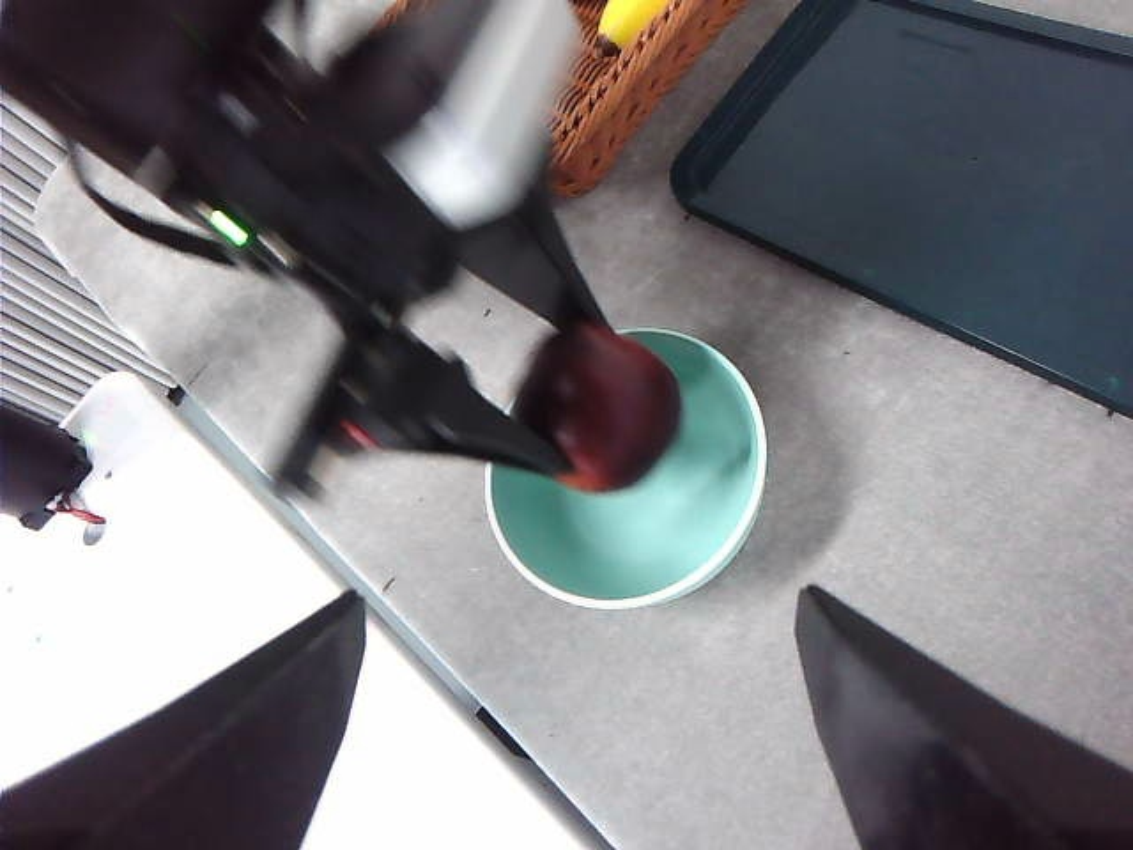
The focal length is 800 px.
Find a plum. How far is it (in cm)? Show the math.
Position in the image: (609, 406)
Edge pixels: (538, 348), (652, 462)
Size in the image = √((652 - 538)² + (462 - 348)²) = 161 px
Physical size ≈ 5.5 cm
Distance from the camera = focal length × physical size / size in the image = 800 × 5.5 / 161 = 27.3 cm
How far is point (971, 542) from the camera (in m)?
0.312
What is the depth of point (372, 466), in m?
0.436
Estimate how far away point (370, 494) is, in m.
0.428
